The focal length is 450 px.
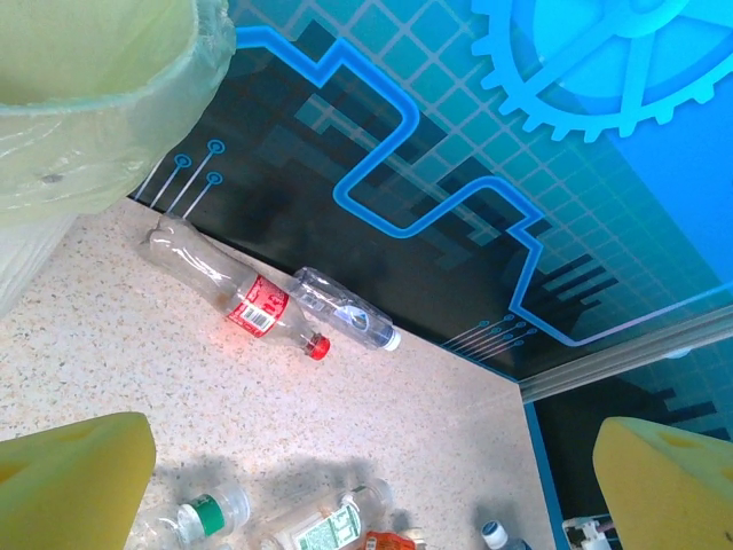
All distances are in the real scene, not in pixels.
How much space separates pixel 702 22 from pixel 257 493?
0.597 metres

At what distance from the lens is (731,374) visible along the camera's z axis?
2.365ft

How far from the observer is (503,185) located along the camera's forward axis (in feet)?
1.706

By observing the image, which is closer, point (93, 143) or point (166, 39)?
point (93, 143)

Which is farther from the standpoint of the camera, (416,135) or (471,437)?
(471,437)

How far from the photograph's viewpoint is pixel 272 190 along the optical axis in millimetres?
511

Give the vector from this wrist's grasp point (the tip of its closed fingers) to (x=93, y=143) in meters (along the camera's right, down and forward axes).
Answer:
(-0.103, -0.083, 0.072)

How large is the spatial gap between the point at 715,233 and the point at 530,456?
492 mm

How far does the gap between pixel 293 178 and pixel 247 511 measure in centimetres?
33.5

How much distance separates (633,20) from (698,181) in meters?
0.248

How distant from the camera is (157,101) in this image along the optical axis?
0.623 feet

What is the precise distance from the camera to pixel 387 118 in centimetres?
44.5

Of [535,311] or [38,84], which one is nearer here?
[38,84]

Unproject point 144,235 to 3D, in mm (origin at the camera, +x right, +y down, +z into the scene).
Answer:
(-248, -43, 496)

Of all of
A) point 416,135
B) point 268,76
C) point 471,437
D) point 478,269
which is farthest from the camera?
point 471,437

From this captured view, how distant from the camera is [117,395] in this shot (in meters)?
0.401

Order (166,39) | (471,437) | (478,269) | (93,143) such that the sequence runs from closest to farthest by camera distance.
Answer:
1. (93,143)
2. (166,39)
3. (478,269)
4. (471,437)

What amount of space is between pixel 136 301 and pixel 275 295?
0.142m

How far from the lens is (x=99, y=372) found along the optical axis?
0.399 meters

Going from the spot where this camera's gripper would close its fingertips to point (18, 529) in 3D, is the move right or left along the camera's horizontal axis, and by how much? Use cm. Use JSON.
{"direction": "left", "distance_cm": 4.9}

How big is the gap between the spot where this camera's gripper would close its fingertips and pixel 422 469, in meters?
0.588

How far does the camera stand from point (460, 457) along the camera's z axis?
692 millimetres

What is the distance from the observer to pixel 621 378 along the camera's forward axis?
2.765 feet

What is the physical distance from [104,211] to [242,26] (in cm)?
25.0

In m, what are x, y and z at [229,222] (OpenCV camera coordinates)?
(-0.169, -0.063, 0.550)

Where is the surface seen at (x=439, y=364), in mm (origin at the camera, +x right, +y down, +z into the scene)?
(126, 157, 771)

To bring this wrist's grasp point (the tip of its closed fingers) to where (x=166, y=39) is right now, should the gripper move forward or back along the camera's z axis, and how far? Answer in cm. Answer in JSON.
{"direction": "forward", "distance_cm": 15.2}
